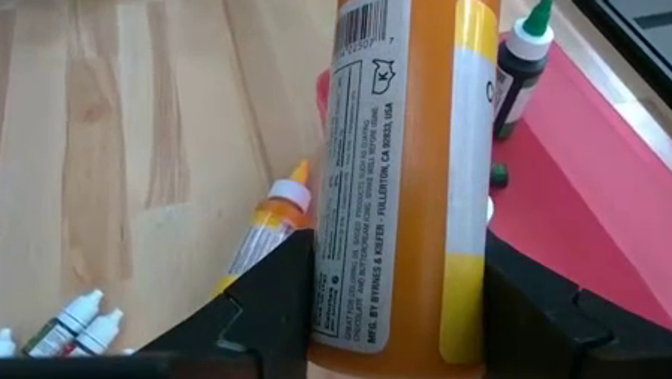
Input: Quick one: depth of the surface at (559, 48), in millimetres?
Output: 447
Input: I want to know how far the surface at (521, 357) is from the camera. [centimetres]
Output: 7.5
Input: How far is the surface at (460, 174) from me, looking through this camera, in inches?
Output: 3.3
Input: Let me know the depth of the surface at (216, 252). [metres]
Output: 0.321
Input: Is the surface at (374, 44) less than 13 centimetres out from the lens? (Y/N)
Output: Y
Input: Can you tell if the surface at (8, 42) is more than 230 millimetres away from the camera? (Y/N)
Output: Y
